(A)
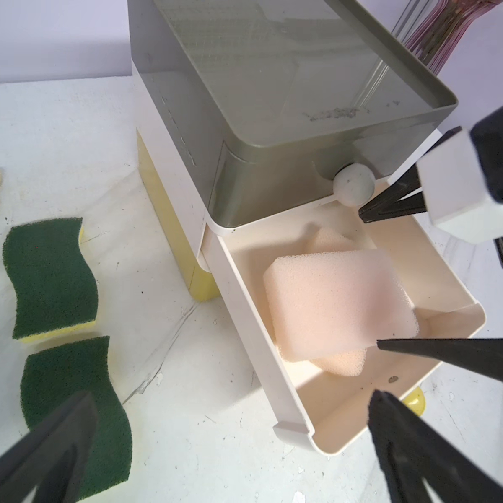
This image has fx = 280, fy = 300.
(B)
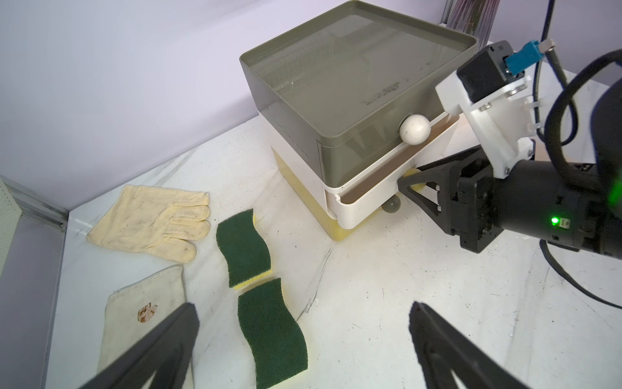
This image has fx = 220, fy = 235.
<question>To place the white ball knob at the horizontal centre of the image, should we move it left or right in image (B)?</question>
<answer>left</answer>
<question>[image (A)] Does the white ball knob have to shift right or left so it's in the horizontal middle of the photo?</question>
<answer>left</answer>
